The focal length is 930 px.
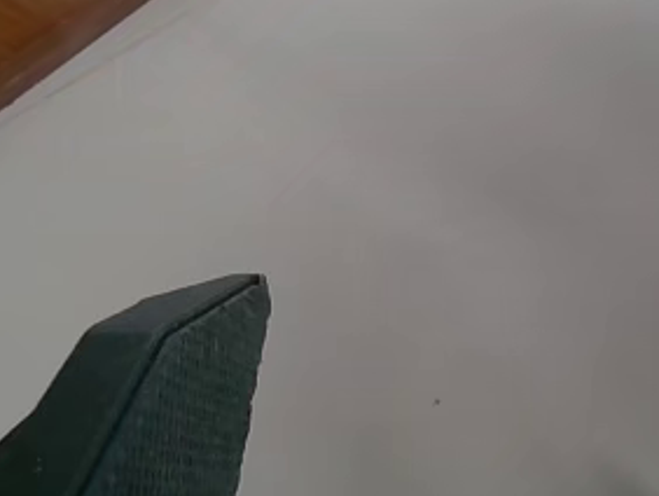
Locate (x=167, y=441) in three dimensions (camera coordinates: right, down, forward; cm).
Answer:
(-1.3, 1.5, 7.7)

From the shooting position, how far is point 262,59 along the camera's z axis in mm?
213

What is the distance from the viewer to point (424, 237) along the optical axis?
0.168m

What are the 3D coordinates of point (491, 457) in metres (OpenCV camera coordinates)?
(0.025, 0.032, 0.138)

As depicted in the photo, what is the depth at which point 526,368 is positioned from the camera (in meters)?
0.147

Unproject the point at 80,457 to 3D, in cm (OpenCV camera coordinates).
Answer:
(-1.7, 1.5, 6.7)

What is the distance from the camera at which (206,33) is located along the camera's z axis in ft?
0.732

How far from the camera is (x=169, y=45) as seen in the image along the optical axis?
0.731ft

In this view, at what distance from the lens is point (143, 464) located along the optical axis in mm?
72

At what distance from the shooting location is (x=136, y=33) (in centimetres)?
22.7

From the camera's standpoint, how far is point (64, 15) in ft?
0.709

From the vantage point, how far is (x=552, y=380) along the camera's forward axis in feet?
0.475
